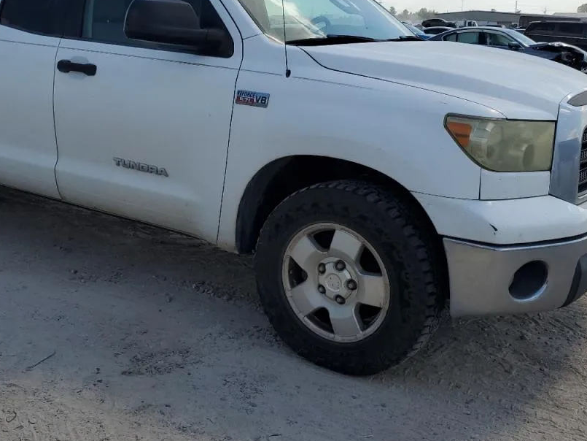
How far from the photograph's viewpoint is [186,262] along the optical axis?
491 cm

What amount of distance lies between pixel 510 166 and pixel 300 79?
0.98 m

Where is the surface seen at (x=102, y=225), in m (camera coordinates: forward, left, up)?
(5.55, 1.40, -0.04)

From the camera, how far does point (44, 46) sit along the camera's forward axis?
4.30 m

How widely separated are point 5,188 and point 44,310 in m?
2.90

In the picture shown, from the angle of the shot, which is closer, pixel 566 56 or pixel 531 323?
pixel 531 323

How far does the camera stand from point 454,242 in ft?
10.2

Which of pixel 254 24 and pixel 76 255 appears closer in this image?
pixel 254 24

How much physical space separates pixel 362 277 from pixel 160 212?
1203 mm

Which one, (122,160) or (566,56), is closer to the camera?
(122,160)

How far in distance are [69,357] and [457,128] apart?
202 centimetres

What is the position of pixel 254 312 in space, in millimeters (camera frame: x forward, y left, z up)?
(4191, 216, -498)

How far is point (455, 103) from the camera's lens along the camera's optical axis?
10.3ft

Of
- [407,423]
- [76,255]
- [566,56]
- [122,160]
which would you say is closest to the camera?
[407,423]

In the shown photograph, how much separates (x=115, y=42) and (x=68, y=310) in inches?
58.0

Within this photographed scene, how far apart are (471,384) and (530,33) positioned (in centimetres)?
2834

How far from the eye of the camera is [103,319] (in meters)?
3.99

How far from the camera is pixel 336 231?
11.1ft

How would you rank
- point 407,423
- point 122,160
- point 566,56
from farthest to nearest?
point 566,56 > point 122,160 > point 407,423

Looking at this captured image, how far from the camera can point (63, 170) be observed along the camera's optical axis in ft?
14.0

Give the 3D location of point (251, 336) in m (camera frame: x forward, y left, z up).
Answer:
(3.89, 0.22, -0.58)

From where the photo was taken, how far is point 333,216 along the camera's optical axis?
3.33m

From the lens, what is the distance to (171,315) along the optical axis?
4087mm
